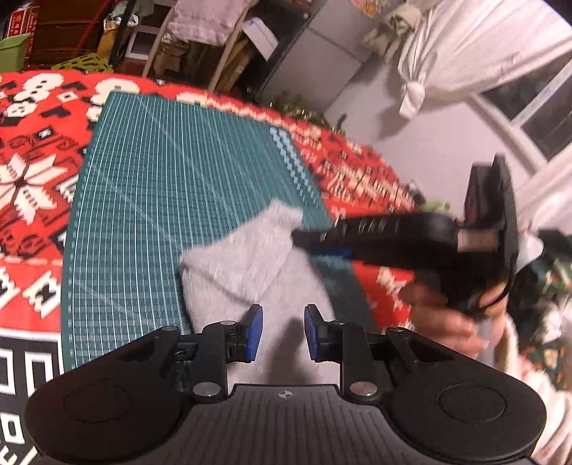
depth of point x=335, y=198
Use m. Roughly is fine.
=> Roughly 0.39m.
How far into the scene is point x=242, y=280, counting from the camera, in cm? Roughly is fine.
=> Roughly 18cm.
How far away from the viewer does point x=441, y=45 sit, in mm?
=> Roughly 934mm.
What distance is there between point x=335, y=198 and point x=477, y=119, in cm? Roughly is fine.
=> Roughly 122cm.
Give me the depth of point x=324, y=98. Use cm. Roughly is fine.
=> Roughly 166cm.
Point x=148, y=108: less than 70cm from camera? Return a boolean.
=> True
